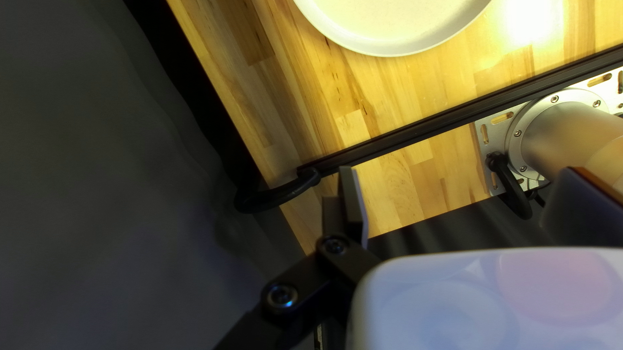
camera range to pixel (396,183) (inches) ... 19.0
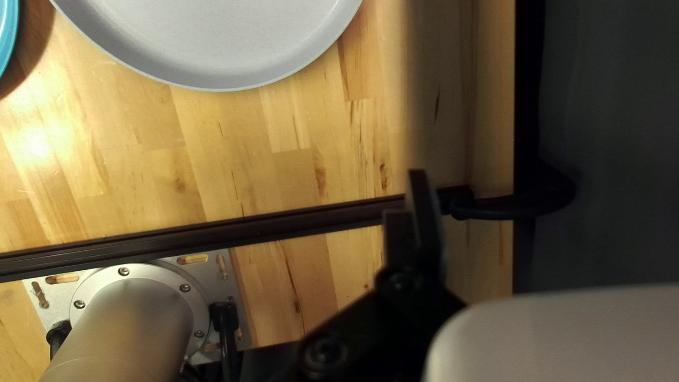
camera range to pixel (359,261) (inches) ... 18.8
